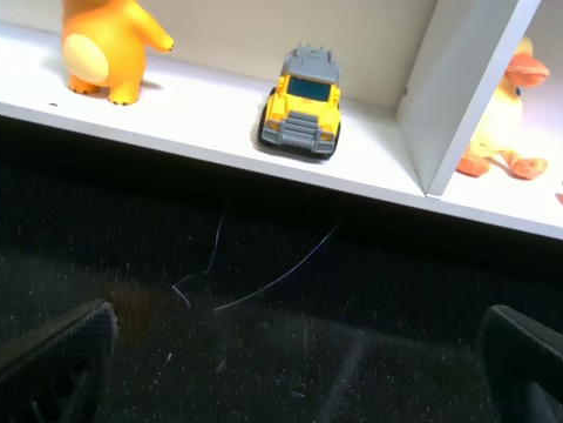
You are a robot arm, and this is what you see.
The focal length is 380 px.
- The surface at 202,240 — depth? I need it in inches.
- roughly 13.3 in
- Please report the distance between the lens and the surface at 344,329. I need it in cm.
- roughly 28.8 cm
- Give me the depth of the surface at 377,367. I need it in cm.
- roughly 26.5 cm
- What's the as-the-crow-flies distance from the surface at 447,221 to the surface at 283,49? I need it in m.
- roughly 0.269 m
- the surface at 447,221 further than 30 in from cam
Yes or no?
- no
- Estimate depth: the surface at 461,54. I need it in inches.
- roughly 11.2 in
